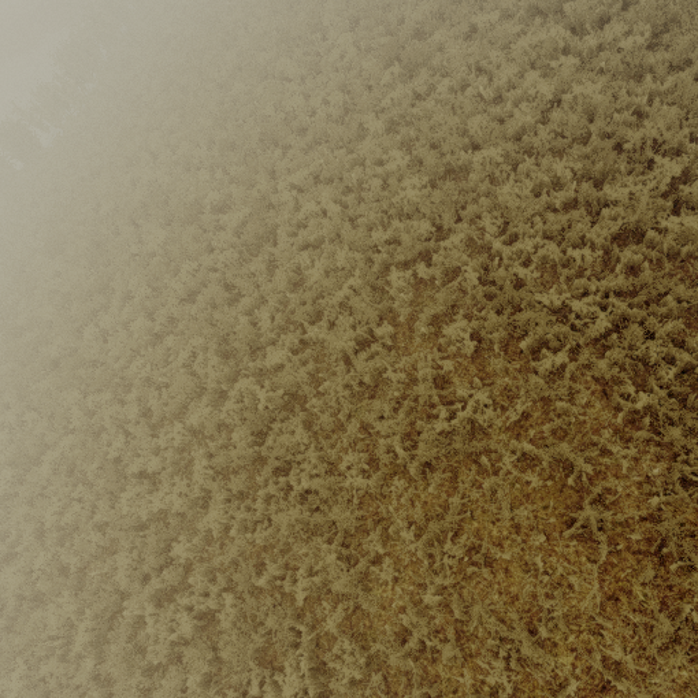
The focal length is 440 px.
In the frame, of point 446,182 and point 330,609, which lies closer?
point 330,609

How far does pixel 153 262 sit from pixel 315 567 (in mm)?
9479

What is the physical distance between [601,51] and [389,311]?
7.04 meters

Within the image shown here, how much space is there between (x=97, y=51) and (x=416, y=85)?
77.0 ft

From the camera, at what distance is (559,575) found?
233 inches

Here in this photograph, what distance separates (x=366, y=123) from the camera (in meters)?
10.7

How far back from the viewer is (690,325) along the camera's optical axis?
653 centimetres

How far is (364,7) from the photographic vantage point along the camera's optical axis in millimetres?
13393

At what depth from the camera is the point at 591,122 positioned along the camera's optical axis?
341 inches

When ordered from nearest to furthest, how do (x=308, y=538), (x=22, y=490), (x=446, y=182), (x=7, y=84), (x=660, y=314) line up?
(x=660, y=314) → (x=308, y=538) → (x=446, y=182) → (x=22, y=490) → (x=7, y=84)

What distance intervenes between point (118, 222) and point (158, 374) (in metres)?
6.69

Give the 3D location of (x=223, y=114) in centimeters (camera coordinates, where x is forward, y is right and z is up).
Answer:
(1421, -420, 784)

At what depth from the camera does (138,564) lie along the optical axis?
835 centimetres

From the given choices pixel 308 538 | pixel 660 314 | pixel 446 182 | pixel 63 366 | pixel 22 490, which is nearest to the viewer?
pixel 660 314

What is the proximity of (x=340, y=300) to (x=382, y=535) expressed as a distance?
431 cm

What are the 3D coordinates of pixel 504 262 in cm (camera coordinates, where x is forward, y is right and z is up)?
(793, 275, 156)

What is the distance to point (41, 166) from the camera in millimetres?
19726

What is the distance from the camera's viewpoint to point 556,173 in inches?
322

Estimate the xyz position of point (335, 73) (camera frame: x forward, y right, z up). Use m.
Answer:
(12.65, -0.41, 8.11)

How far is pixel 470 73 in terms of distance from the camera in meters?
10.5

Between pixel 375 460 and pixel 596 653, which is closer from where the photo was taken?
pixel 596 653

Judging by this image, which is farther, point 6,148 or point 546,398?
point 6,148

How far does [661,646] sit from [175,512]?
7901 mm
